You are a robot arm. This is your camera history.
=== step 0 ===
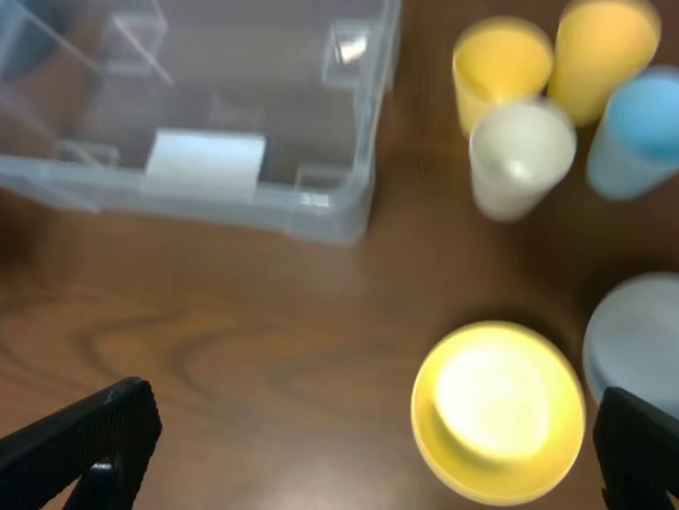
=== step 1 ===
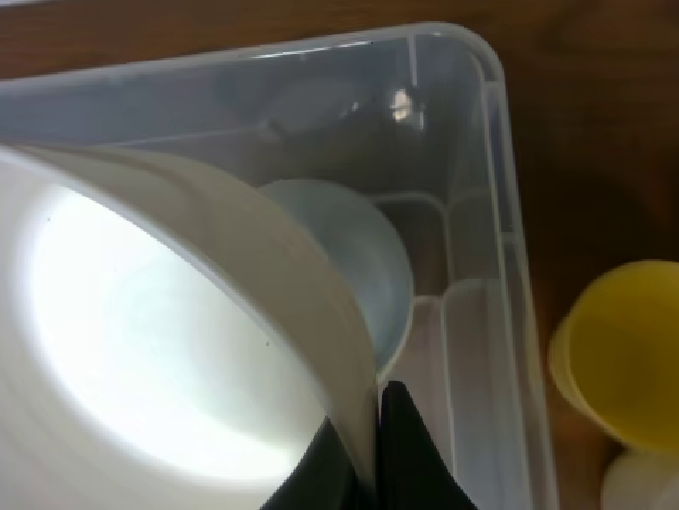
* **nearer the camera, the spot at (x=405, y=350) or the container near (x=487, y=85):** the container near (x=487, y=85)
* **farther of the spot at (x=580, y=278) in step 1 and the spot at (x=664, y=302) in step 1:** the spot at (x=580, y=278) in step 1
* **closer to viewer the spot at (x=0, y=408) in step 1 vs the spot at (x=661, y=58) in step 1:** the spot at (x=0, y=408) in step 1
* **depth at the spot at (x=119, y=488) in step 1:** 0.132 metres
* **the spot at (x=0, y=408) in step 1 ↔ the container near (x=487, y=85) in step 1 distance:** 0.173 metres
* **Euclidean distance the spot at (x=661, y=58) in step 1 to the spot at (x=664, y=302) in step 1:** 0.187 metres
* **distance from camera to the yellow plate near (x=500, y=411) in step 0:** 0.352 metres
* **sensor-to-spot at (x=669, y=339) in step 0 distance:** 0.343 metres
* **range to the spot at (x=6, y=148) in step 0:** 0.440 metres
